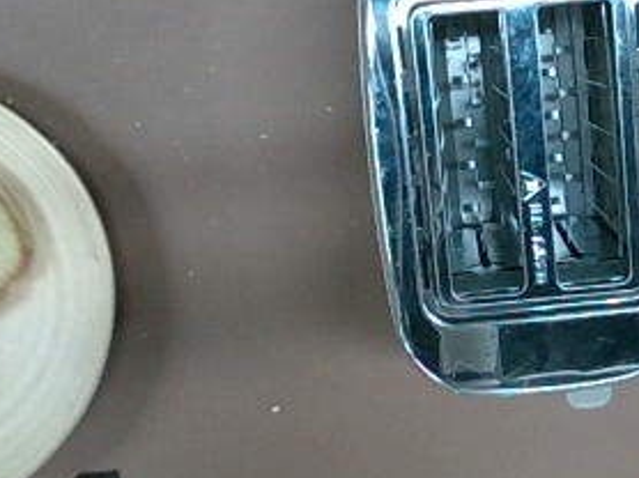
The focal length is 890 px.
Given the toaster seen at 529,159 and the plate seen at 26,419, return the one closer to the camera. the toaster
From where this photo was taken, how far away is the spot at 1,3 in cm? 61.7 centimeters
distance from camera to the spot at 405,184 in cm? 42.1 centimeters
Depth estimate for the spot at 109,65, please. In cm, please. 61.6 centimeters
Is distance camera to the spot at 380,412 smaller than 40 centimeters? no
